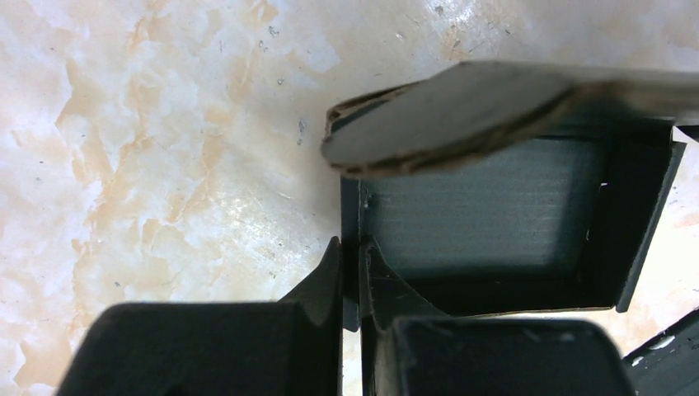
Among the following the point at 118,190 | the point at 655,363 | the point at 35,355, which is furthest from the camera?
the point at 655,363

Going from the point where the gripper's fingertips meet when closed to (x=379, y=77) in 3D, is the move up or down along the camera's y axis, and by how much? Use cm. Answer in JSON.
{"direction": "up", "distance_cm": 7.0}

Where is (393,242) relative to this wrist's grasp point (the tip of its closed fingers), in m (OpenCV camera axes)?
(0.018, 0.002, 0.019)

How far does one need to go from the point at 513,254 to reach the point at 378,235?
0.222 feet

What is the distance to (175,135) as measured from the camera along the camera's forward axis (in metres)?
0.153

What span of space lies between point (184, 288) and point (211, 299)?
0.047 feet

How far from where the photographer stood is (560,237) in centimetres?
17.3

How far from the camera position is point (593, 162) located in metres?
0.162

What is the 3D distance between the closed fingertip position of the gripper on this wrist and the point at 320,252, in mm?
32

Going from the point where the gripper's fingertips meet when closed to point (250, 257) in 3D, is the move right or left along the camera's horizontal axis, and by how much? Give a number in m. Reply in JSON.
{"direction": "left", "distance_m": 0.052}

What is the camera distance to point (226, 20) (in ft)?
0.455

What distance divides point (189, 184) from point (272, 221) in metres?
0.041

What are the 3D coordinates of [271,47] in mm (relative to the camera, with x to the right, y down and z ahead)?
(-34, -61, 143)

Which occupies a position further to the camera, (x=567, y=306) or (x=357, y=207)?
(x=567, y=306)

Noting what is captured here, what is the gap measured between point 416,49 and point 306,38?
0.045 m

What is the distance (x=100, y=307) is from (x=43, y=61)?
0.384ft

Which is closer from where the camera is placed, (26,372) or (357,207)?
(357,207)

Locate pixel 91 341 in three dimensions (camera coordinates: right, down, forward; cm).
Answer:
(-2.4, 1.3, 3.2)

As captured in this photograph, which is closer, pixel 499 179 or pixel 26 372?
pixel 499 179

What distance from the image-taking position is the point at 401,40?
145mm

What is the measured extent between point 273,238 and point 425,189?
0.249ft

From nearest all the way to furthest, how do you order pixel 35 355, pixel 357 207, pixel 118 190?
pixel 357 207 → pixel 118 190 → pixel 35 355

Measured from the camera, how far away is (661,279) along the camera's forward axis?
195 millimetres

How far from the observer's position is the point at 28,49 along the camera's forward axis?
138 millimetres

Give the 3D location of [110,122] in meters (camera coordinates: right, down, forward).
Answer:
(-0.104, -0.032, 0.149)

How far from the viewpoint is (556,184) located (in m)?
0.164

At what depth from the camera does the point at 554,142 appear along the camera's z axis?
0.157 m
